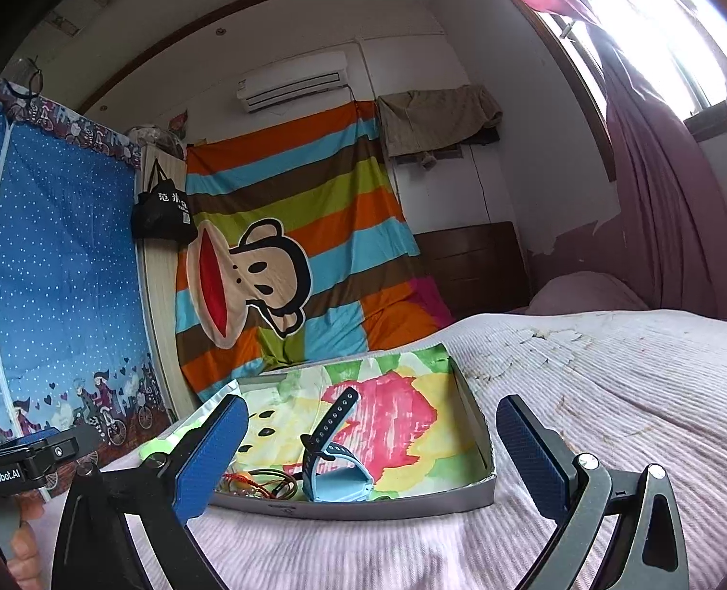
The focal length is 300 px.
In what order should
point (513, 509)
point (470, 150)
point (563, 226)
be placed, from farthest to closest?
point (470, 150), point (563, 226), point (513, 509)

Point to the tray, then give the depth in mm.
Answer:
[367, 510], 166 mm

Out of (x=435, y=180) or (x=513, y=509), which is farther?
(x=435, y=180)

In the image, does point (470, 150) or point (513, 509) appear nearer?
point (513, 509)

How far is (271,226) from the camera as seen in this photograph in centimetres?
156.1

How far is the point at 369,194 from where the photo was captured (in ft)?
5.106

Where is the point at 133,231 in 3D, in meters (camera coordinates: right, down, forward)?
(-1.004, -0.297, 0.980)

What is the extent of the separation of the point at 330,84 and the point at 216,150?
88.1 cm

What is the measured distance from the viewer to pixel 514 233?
157.2 cm

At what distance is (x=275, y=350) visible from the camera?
4.106 ft

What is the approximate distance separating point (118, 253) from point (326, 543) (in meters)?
1.241

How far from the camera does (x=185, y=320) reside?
4.128 ft

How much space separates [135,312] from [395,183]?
1.526 m

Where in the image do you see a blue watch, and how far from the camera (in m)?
[336,484], 0.201 m

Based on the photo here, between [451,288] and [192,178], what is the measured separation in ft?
5.436

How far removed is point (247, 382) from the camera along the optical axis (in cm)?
43.6

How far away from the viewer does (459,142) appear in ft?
5.124

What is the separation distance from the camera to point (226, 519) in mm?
175

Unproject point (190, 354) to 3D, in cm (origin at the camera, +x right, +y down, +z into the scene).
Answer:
(-82.8, 27.0, 122.1)
